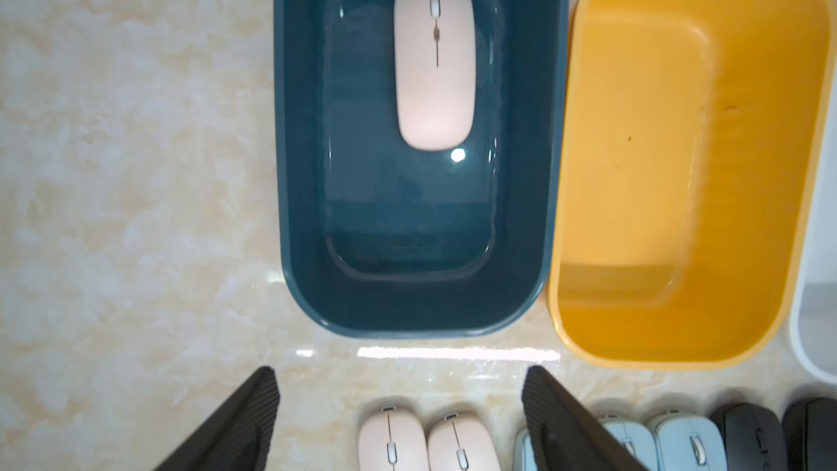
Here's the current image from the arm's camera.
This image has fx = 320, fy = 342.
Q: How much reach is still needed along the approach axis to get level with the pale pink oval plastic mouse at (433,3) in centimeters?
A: Around 18.2 cm forward.
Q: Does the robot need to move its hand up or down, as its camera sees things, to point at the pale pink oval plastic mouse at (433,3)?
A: The gripper should go up.
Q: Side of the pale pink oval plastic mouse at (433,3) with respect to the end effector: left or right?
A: It's right for the pale pink oval plastic mouse at (433,3).
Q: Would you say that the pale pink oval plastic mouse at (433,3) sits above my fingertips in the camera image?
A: Yes.
